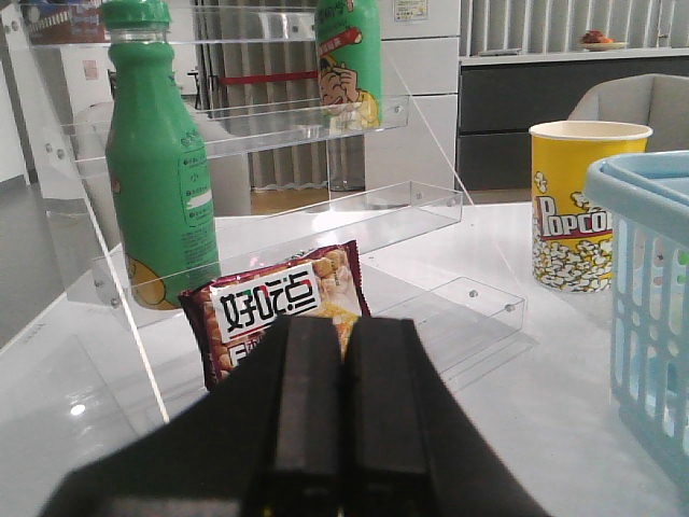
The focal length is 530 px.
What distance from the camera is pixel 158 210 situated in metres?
0.36

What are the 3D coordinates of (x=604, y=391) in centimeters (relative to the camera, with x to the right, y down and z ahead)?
(20.8, 12.6, 42.8)

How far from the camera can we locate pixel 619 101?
1584 millimetres

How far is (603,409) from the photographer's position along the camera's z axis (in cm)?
40.7

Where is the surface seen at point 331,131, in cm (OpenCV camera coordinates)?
(-1.4, -9.9, 50.7)

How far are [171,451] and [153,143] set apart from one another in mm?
308

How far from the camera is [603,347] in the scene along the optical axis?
490 millimetres

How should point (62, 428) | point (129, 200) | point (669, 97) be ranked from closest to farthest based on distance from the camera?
1. point (129, 200)
2. point (62, 428)
3. point (669, 97)

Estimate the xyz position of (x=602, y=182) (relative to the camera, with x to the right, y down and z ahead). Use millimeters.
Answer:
(163, -33, 338)

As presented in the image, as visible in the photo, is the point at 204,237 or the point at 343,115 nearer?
the point at 204,237

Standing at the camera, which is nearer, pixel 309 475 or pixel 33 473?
pixel 309 475

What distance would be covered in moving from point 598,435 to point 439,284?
0.901 ft

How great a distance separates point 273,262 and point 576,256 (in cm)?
35.1

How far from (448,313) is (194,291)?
30.5 cm

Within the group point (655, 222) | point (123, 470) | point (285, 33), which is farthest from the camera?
point (285, 33)

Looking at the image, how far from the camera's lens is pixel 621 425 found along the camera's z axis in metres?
0.39

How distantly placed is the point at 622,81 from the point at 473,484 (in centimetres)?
178.8

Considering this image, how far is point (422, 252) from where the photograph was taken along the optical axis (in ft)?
2.42

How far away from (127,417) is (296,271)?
0.617 feet

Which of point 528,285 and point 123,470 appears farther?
point 528,285

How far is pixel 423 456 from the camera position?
72mm

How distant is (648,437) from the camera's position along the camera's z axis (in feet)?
1.18

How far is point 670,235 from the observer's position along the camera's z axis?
0.904 feet
